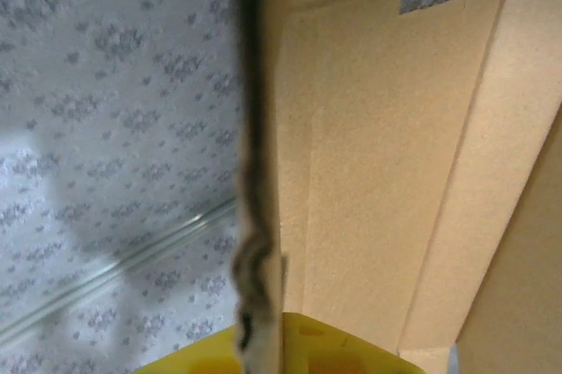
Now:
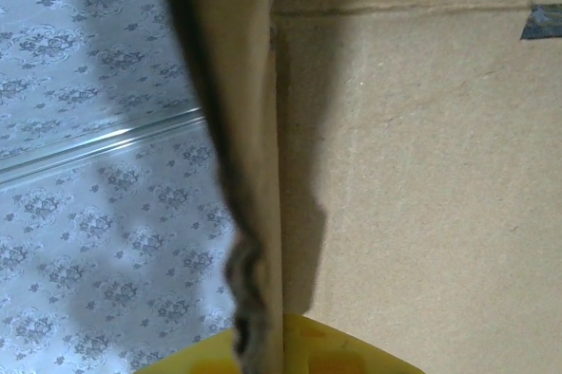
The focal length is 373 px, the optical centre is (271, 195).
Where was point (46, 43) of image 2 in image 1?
[104, 168]
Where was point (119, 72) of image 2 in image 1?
[154, 183]
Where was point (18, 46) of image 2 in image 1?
[86, 174]
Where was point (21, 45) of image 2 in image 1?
[88, 172]
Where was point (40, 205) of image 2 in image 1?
[100, 318]
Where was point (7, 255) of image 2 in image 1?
[77, 371]
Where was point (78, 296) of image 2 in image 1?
out of view
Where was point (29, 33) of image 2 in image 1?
[94, 162]
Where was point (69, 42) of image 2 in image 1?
[120, 164]
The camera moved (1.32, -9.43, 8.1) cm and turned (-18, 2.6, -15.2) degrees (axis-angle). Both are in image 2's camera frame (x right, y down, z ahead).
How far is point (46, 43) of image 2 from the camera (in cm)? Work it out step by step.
Same point in image 1: (104, 168)
Lens distortion: small
With the camera's turn undone = (104, 168) rotated by (18, -2.6, 15.2) degrees = (97, -10)
Disparity in y = -10 − 43 = -53 px
Pixels from centre = -10 − 195 = -205 px
Depth = (focal length × move down − pixels from centre × move ahead) ÷ disparity = (373 × (-9.43) − (-205) × 8.1) ÷ (-53) = (-3517.39 − (-1660.5)) ÷ (-53) = -1856.89 ÷ (-53) = 35.0 cm
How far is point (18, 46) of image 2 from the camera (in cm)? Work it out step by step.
Same point in image 1: (86, 174)
Lens distortion: small
With the camera's turn undone = (86, 174) rotated by (18, -2.6, 15.2) degrees = (76, -9)
Disparity in x = 76 − 18 = 58 px
Pixels from centre = 76 − 271 = -195 px
Depth = (focal length × move right − pixels from centre × move ahead) ÷ disparity = (373 × 1.32 − (-195) × 8.1) ÷ 58 = (492.36 − (-1579.5)) ÷ 58 = 2071.86 ÷ 58 = 35.7 cm
